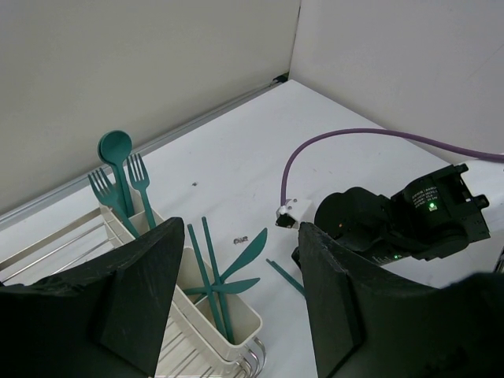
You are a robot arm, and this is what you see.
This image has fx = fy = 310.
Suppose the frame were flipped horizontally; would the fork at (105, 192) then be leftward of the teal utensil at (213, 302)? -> no
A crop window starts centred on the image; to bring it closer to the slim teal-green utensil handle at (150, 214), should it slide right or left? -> left
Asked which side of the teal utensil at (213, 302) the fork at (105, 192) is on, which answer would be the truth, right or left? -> left
